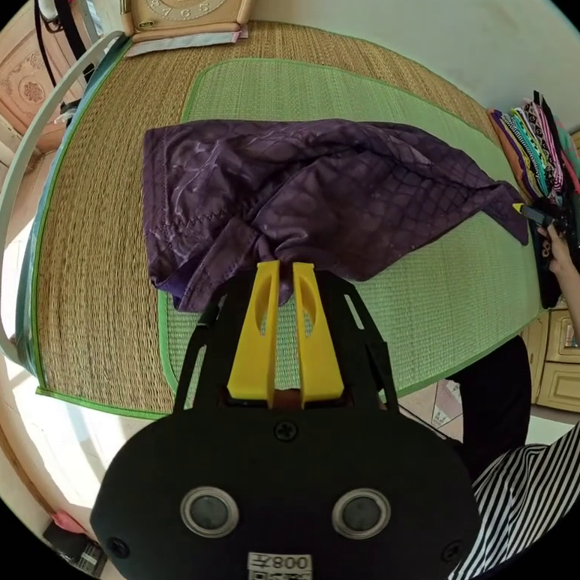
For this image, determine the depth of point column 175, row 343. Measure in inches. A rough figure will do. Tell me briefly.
Point column 175, row 343 lies at roughly 10in from the camera.
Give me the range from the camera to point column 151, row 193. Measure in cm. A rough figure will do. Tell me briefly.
The z-distance from the camera to point column 151, row 193 is 25cm.
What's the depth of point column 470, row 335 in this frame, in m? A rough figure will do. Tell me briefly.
From the viewpoint of this photo, point column 470, row 335 is 0.36m away.
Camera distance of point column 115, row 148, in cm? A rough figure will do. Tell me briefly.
The distance from the camera to point column 115, row 148 is 25cm.
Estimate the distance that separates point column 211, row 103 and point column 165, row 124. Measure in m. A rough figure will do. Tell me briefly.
The distance from point column 211, row 103 to point column 165, row 124 is 0.10m.
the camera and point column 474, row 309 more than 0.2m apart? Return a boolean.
true
